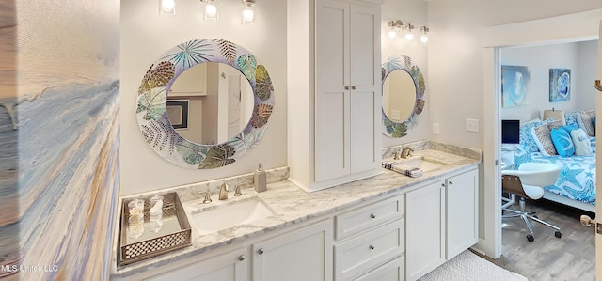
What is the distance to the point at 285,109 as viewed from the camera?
86.0 inches

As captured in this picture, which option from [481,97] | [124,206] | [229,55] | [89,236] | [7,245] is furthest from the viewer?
[481,97]

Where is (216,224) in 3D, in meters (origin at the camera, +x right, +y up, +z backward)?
(-0.49, -0.49, -1.78)

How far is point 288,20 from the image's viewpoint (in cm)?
212

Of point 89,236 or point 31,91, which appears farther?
point 89,236

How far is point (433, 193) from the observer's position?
235 centimetres

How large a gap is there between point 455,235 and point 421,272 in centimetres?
51

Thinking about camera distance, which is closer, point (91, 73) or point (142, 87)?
point (91, 73)

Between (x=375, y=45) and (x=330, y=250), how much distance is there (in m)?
1.45

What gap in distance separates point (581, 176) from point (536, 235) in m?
0.93

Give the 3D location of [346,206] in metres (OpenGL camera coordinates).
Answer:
(0.27, -0.39, -1.82)

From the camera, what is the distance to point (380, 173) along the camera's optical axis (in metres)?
2.37

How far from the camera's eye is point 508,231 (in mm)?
3201

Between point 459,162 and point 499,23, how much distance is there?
3.95 feet

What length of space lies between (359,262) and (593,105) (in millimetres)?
6270

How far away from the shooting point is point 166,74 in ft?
5.65

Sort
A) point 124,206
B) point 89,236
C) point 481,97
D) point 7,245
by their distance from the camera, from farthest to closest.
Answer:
point 481,97 > point 124,206 > point 89,236 > point 7,245

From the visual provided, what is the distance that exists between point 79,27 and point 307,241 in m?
1.51

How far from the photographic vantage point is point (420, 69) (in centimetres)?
304

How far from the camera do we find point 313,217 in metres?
1.69

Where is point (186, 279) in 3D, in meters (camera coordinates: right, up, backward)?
(-0.50, -0.61, -1.32)

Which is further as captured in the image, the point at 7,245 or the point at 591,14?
the point at 591,14

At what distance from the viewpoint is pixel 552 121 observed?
174 inches
